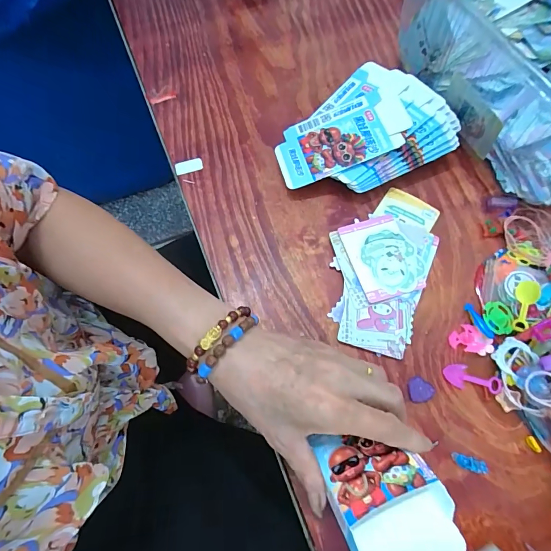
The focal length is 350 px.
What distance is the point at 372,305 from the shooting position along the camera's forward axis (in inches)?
13.67

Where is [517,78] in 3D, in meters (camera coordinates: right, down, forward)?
(0.266, -0.217, 0.388)

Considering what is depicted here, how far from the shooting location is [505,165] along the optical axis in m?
0.384

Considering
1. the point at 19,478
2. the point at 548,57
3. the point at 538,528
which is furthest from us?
the point at 548,57

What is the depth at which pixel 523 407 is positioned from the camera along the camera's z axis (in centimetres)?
30.6

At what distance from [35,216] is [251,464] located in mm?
377

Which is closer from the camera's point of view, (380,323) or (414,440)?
(414,440)

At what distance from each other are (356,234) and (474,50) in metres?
0.246

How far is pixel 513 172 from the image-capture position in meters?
0.383

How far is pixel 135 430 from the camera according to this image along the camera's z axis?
45.9 cm

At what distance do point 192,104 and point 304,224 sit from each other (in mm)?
236

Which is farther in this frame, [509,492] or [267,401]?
[509,492]

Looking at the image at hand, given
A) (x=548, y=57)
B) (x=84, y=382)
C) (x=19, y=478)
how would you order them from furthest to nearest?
(x=548, y=57), (x=84, y=382), (x=19, y=478)

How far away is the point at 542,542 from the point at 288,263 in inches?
12.47

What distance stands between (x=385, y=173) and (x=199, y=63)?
1.037 feet

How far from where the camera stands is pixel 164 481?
444 mm

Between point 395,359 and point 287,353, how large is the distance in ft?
0.445

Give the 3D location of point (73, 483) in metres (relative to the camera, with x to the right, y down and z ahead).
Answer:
(-0.132, 0.136, 0.231)

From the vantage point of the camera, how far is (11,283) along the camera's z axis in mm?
238

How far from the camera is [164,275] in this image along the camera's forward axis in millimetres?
282

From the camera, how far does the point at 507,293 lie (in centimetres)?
34.5

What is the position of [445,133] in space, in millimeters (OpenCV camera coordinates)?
(187, -157, 390)
